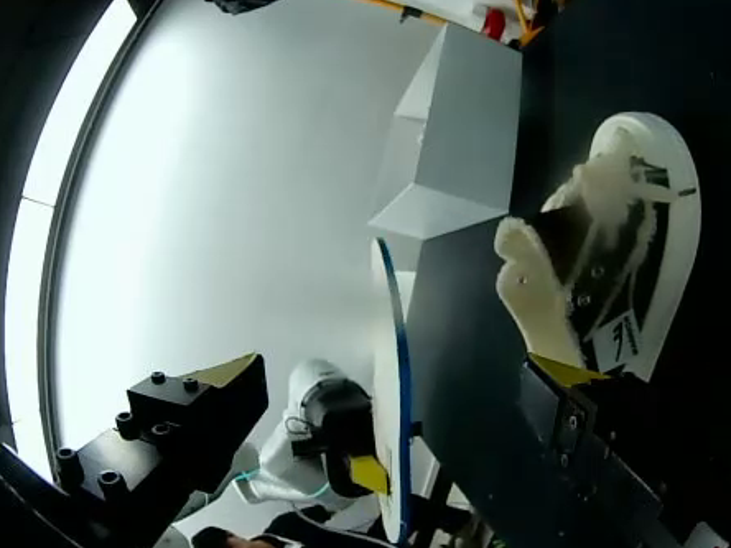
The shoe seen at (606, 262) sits 7 inches from the camera.
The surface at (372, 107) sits 64 inches from the camera.
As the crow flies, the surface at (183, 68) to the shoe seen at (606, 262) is 84 inches.
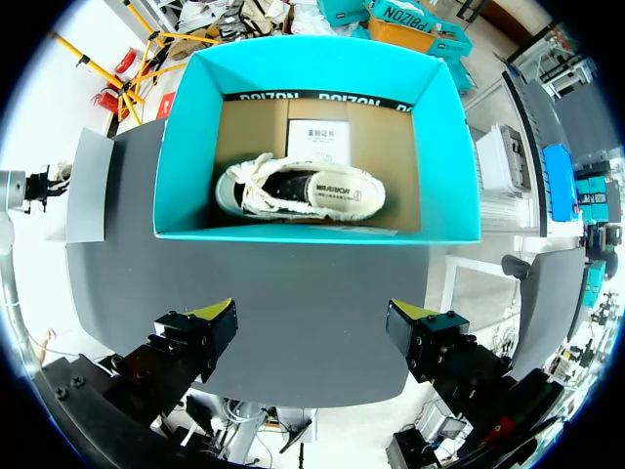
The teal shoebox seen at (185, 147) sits 9 inches from the camera.
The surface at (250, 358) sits 14 inches from the camera.
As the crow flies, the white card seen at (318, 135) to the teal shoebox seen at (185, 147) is 9 inches.
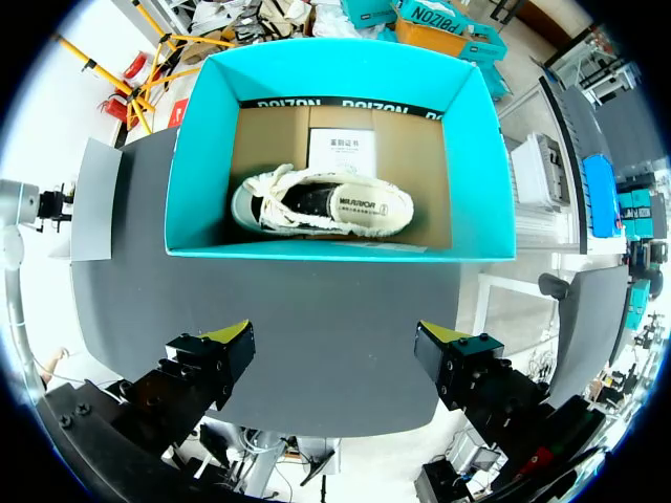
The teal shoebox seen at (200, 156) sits 10 inches from the camera.
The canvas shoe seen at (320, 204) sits 10 inches from the camera.
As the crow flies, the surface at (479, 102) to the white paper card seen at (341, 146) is 9 inches.
